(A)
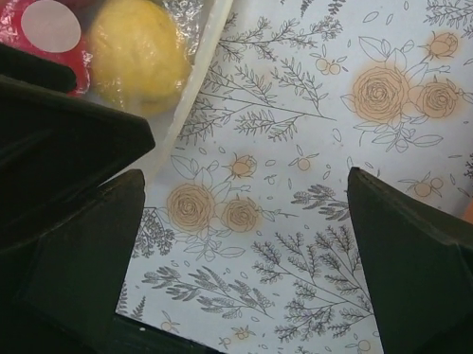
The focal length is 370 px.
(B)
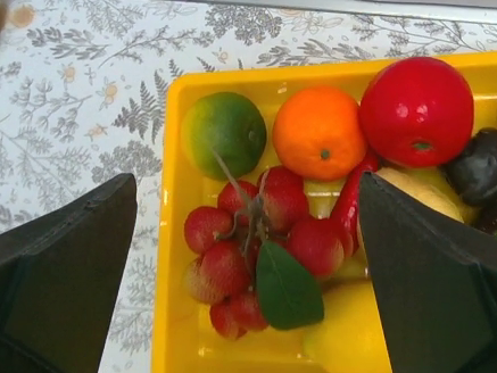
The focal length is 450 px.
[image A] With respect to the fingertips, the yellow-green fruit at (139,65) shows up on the left side of the frame.
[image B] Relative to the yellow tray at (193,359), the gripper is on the right.
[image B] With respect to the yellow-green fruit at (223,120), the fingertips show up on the right side of the frame.
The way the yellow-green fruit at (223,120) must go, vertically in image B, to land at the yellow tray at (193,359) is down.
